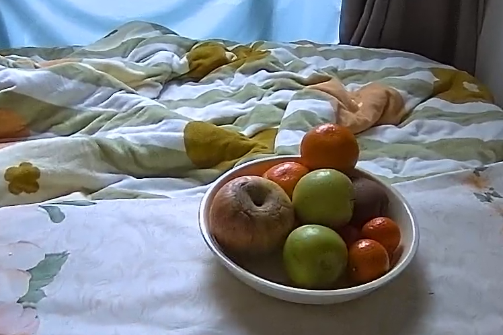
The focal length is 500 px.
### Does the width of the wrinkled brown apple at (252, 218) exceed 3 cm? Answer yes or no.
yes

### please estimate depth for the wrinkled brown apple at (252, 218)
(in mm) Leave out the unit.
389

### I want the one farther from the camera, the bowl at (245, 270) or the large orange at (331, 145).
large orange

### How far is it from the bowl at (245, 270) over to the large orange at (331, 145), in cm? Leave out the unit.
15.6

